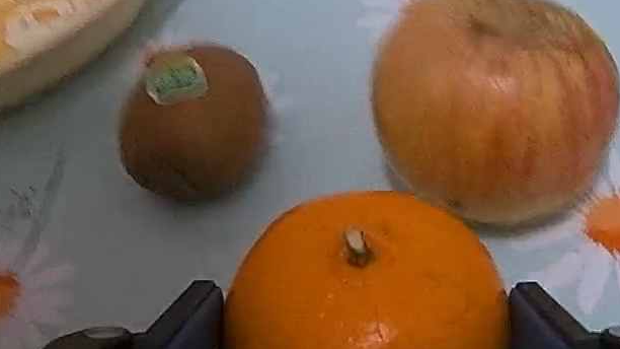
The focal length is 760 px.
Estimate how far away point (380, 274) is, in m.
0.13
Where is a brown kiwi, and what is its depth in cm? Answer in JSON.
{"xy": [192, 123], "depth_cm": 23.8}
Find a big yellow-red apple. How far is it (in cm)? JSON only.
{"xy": [497, 103], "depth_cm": 19.2}
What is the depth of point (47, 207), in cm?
26.5
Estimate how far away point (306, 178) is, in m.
0.26
